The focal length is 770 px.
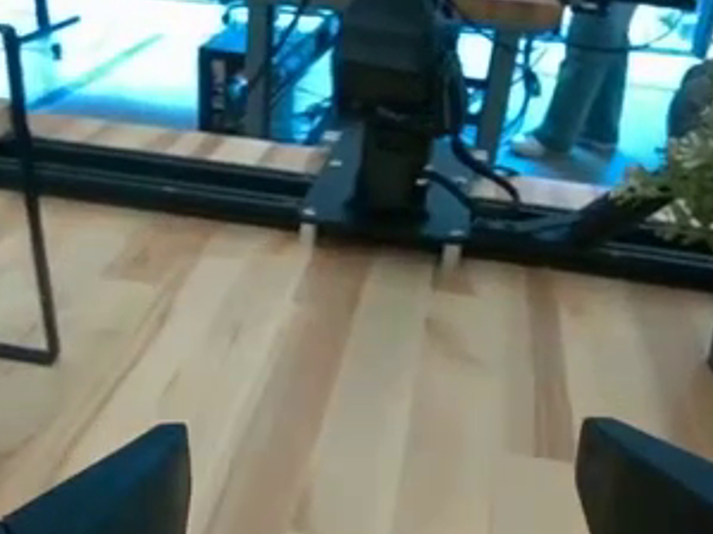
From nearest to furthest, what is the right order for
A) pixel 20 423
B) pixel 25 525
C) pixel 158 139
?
pixel 25 525, pixel 20 423, pixel 158 139

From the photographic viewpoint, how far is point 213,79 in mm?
2559

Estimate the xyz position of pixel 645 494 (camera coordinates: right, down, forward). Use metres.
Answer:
(0.033, 0.026, 0.088)

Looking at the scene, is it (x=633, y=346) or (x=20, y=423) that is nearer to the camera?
(x=20, y=423)

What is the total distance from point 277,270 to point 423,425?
7.16 inches

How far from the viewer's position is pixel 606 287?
56.5 centimetres

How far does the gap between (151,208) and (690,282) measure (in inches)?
16.16

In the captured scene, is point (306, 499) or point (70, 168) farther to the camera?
point (70, 168)

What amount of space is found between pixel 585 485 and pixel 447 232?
1.538 ft

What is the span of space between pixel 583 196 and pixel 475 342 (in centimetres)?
27.9

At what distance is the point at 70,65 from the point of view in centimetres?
357.1

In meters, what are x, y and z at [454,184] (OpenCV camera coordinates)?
(0.073, -0.061, 0.597)

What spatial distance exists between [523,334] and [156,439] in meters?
0.422

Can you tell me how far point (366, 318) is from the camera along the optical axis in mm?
497

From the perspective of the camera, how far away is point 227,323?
476 millimetres

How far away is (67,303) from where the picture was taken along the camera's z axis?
479mm

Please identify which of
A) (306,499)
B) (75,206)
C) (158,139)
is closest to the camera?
(306,499)

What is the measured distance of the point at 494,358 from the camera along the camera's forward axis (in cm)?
46.9

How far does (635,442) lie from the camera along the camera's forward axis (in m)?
0.097

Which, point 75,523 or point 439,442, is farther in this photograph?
point 439,442

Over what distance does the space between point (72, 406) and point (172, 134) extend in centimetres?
41.9

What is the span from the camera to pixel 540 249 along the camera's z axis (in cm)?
58.0

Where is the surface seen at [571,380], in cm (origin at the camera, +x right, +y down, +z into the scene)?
(12.5, 6.7, 45.6)
